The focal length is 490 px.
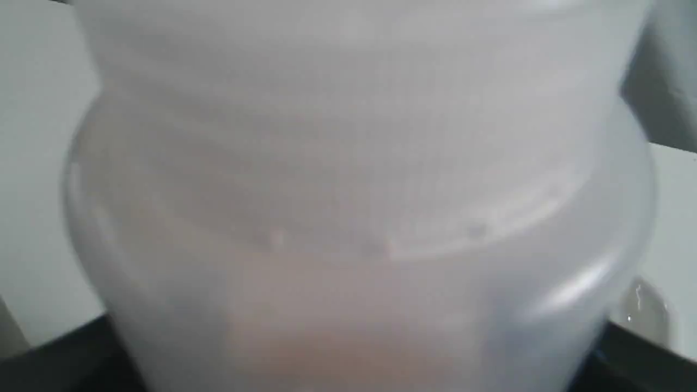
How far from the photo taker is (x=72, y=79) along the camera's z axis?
15.30 inches

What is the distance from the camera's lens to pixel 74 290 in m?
0.239

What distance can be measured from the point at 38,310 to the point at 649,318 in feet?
0.953

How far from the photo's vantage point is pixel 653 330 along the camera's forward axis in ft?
0.760

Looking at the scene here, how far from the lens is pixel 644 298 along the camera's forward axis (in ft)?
0.806

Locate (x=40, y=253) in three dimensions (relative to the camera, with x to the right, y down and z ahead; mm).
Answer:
(-161, 36, 255)

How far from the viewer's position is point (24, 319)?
225 millimetres

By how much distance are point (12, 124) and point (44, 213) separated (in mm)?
105

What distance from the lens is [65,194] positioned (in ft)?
0.963

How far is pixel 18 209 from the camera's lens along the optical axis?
27.8 centimetres

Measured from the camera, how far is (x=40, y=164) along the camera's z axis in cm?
30.9

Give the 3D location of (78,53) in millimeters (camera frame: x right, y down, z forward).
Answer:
(-233, -113, 422)

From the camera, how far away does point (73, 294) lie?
23.6 centimetres

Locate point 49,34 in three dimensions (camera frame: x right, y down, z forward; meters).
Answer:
(-0.273, -0.137, 0.446)
